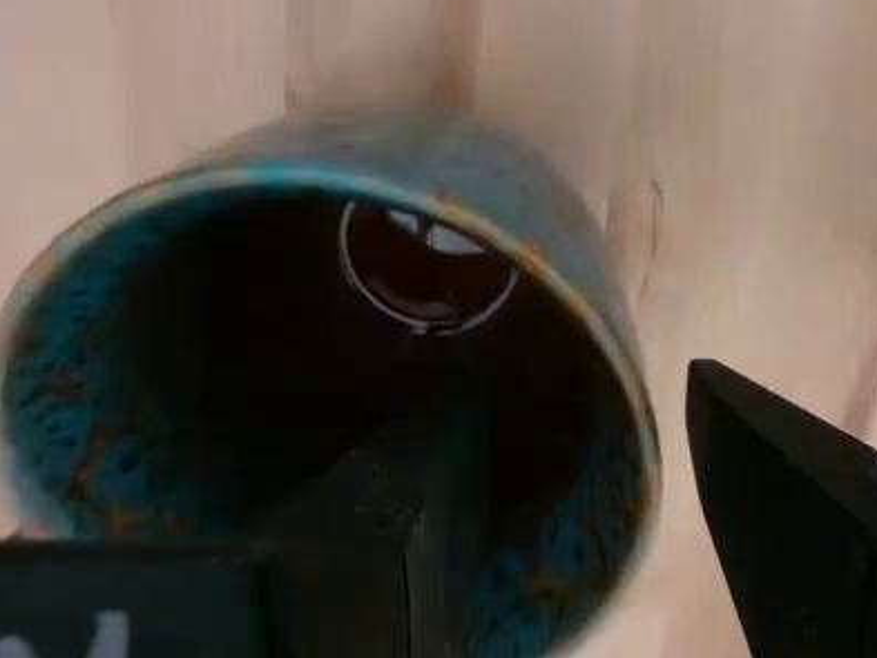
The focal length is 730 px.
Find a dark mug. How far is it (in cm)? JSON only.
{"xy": [322, 382], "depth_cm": 19.0}
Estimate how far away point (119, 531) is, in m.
0.117
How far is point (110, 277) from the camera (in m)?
0.113
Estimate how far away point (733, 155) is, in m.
0.201
